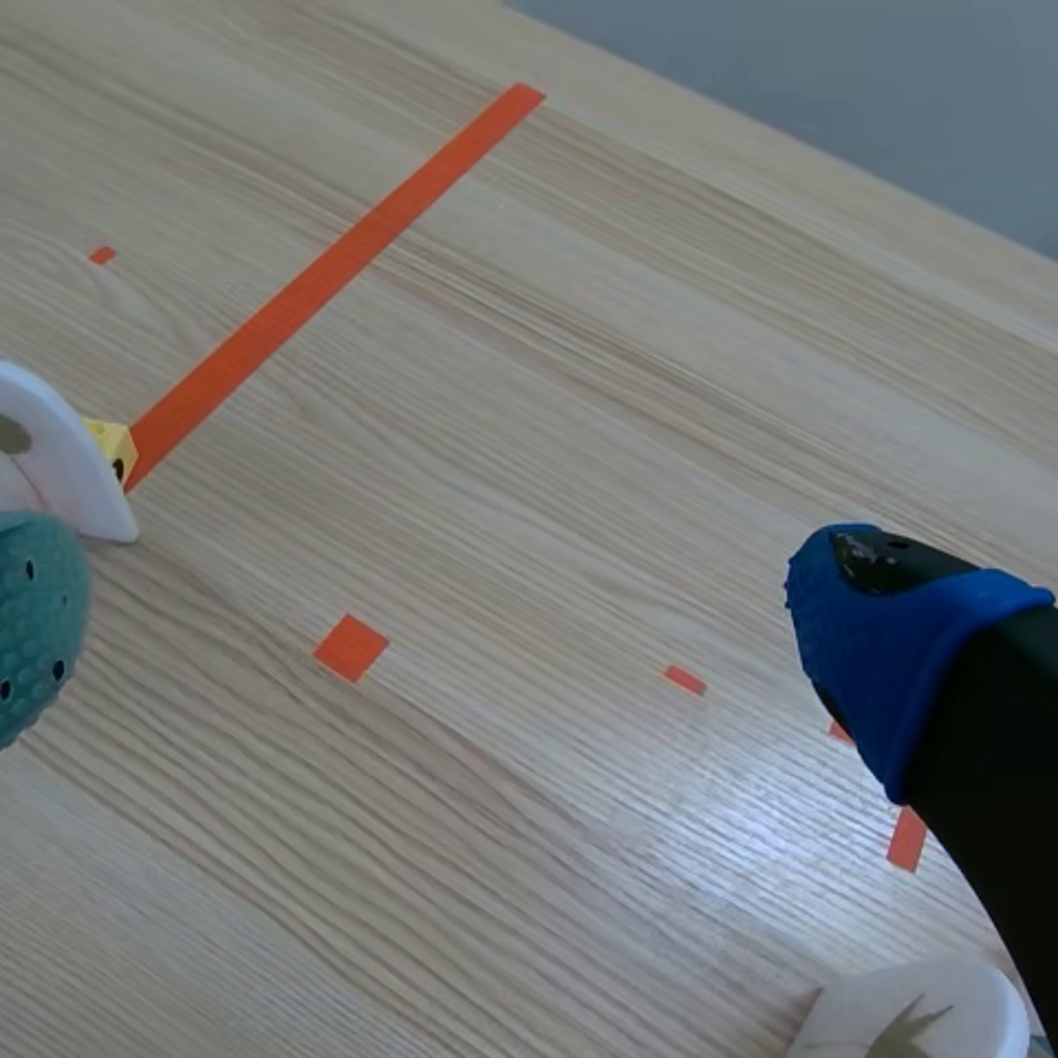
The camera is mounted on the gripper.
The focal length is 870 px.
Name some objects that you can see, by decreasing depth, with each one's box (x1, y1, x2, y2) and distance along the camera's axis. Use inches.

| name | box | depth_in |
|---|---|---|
| yellow block | [82, 417, 139, 483] | 12.1 |
| white plastic stand | [787, 959, 1032, 1058] | 8.4 |

